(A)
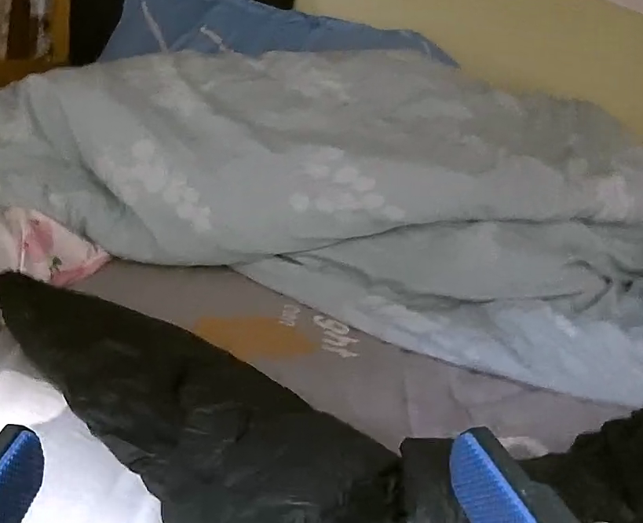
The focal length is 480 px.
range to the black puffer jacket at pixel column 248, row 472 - 0.287 metres
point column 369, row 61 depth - 0.677 metres
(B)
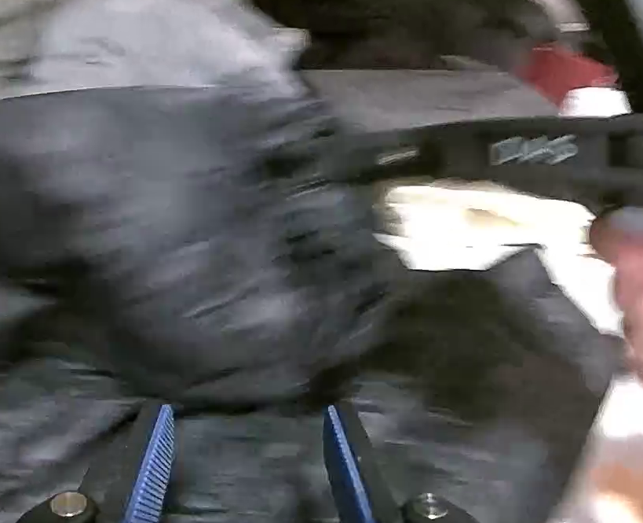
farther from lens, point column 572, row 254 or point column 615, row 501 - point column 572, row 254
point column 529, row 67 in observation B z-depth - 0.716 metres
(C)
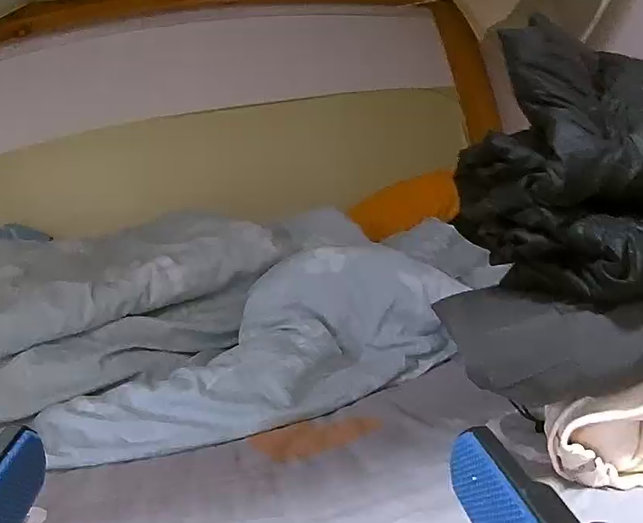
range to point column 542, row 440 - 0.324 metres
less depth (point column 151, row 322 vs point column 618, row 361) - point column 618, row 361
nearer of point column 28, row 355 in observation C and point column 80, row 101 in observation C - point column 28, row 355 in observation C
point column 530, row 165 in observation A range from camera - 0.597 metres
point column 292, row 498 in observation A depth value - 0.268 metres
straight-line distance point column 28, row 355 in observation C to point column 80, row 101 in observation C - 0.700 metres
